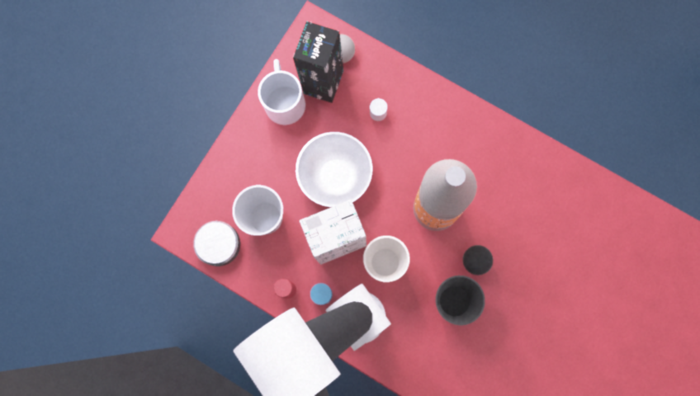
1. Depth to the bottle at pixel (444, 194), please.
~1.08m.
2. Which of the two, the point at (118, 60) or the bowl at pixel (333, 169), is further from the camera?
The point at (118, 60).
3. How much greater is the camera distance to the point at (208, 291) than to the cylinder at pixel (285, 289)?
~0.87m.
4. Compute the depth of the cup at pixel (386, 258) in camera coordinates.
~1.33m.
5. quick check: the point at (608, 55) or the point at (533, 168) closer to cam?
The point at (533, 168).
6. Estimate how far from the lens the point at (351, 40) is.
~1.37m.
7. What's the depth of the point at (347, 186) in this frame?
~1.36m.
